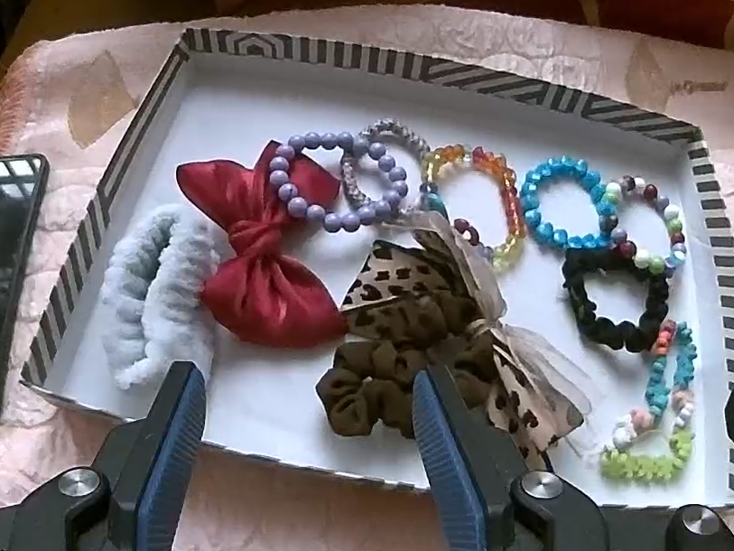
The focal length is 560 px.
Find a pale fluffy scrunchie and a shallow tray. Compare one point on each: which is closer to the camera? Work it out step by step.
Pale fluffy scrunchie: at (156, 303), depth ≈ 21.4 cm
Shallow tray: at (714, 236), depth ≈ 25.0 cm
Compare the depths: 21.4 < 25.0
Answer: pale fluffy scrunchie
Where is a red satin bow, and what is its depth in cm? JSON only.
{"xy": [264, 254], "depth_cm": 25.1}
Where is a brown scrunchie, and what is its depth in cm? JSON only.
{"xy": [376, 389], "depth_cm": 21.0}
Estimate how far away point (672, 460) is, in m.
0.208
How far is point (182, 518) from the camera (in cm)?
21.1
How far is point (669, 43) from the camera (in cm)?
33.5
